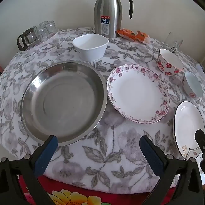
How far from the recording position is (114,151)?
0.190 meters

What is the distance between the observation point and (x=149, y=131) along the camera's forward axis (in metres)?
0.210

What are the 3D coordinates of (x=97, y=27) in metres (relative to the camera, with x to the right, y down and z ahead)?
(-0.016, -0.349, 0.347)

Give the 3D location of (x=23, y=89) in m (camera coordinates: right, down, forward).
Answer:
(-0.273, -0.049, 0.254)

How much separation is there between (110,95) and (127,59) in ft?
0.588

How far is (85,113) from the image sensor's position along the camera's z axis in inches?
8.90

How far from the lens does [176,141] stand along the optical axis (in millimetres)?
170

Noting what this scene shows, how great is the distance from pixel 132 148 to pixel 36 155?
0.193 m

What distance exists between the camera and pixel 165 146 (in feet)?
0.631

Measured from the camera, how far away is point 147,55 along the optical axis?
0.338 meters

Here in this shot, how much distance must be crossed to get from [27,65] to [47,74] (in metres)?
0.195

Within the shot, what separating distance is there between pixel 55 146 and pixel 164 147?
0.796ft

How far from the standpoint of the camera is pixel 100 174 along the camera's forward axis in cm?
16.6

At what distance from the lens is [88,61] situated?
302mm

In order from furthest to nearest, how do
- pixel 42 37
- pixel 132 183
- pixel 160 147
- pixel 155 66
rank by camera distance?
pixel 42 37, pixel 155 66, pixel 160 147, pixel 132 183

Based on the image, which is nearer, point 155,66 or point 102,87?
point 102,87

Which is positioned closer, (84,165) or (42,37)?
(84,165)

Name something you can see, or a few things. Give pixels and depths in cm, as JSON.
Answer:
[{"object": "steel plate", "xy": [63, 102], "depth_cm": 23.7}, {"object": "floral tablecloth", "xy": [114, 157], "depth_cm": 18.3}]
